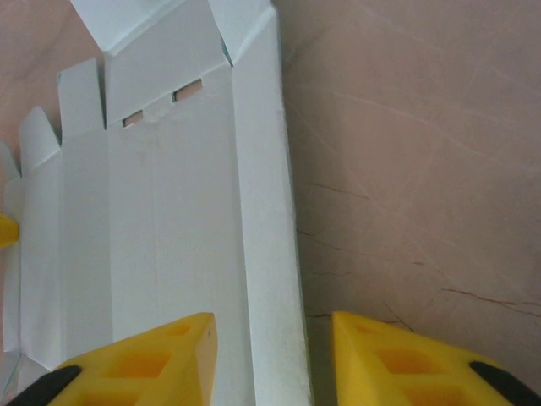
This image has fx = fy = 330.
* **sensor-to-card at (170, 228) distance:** 6.1 in
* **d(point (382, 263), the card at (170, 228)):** 3.9 in
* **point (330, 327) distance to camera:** 4.1 in
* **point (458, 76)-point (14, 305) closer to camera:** Point (458, 76)
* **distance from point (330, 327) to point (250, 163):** 2.6 in
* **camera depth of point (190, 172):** 5.9 in
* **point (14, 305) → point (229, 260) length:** 9.8 in
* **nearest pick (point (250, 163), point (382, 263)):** Point (382, 263)
